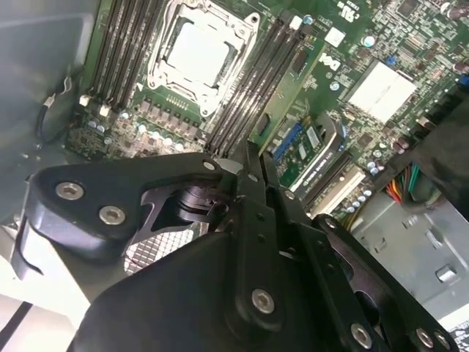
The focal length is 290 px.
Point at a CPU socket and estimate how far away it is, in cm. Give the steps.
Position in the image: (204, 44)
Endpoints: (155, 43), (241, 68)
Apparent span = √((241 − 155)² + (68 − 43)²) = 90 px
Physical span ≈ 7.8 cm
Depth = focal length × physical span / apparent span = 290 × 7.8 / 90 = 25.1 cm
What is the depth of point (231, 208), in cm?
10.9
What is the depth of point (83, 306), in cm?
6.6
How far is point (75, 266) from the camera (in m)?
0.069
